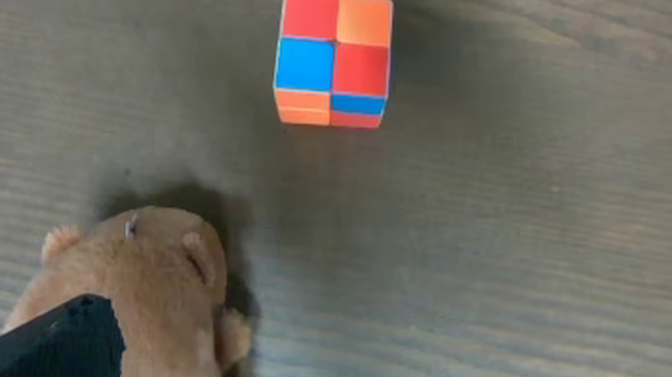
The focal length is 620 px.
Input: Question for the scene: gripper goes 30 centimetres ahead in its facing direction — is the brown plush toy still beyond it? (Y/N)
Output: N
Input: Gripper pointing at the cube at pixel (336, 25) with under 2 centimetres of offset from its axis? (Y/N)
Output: N
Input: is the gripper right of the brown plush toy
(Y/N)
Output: Y
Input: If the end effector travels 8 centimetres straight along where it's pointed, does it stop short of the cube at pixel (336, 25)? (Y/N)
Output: Y
